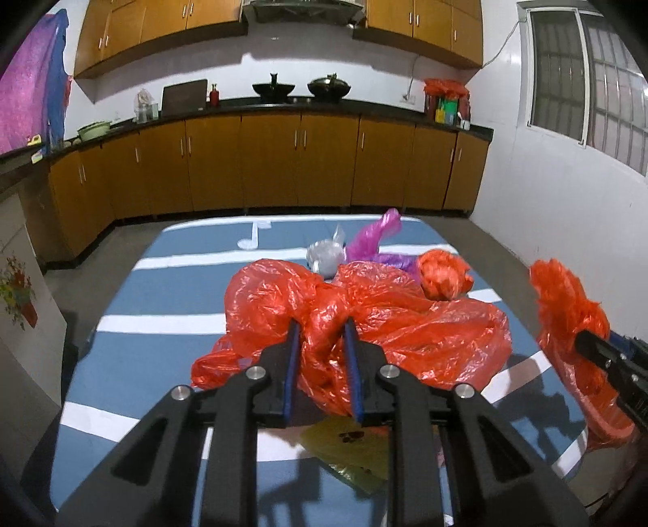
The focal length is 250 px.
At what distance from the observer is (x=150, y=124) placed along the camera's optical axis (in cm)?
114.9

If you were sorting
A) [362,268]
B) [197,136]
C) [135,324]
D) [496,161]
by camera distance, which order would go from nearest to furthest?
[362,268]
[135,324]
[197,136]
[496,161]

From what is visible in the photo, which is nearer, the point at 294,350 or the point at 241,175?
the point at 294,350

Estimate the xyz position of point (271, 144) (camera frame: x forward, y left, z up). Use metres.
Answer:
(1.416, 0.325, 0.762)

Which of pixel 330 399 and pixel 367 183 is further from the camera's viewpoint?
pixel 367 183

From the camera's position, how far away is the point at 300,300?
0.121 metres

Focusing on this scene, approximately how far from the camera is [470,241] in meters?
1.599

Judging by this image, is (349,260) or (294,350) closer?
(294,350)

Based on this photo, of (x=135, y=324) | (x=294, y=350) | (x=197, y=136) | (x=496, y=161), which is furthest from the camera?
(x=496, y=161)

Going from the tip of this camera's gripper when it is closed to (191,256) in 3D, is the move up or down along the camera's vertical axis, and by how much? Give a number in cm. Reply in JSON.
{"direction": "up", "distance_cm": 4.9}

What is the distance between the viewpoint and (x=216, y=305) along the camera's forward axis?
0.870 feet

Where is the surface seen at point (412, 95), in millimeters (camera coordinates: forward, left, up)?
(1775, -815, 1555)

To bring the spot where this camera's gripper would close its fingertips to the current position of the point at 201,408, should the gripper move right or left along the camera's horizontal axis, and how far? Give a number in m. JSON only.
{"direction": "left", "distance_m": 0.038}

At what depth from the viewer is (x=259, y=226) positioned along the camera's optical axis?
0.438 metres

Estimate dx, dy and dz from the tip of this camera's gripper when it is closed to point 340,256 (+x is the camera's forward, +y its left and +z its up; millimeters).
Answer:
(163, -21, 47)

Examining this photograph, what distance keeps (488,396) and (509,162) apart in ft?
6.559

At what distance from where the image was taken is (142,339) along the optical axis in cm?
20.7

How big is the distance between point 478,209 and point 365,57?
1.653m

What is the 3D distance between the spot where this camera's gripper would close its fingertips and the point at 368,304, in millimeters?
30

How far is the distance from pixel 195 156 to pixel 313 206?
90.3 centimetres

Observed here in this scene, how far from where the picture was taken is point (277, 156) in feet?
4.811

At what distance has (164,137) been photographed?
122.4 cm

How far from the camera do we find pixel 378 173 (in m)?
1.631

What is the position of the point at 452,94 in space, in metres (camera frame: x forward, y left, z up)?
(1.573, -1.132, 1.497)

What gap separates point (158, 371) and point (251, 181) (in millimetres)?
1529

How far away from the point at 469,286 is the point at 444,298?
59 millimetres

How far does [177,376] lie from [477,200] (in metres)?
2.344
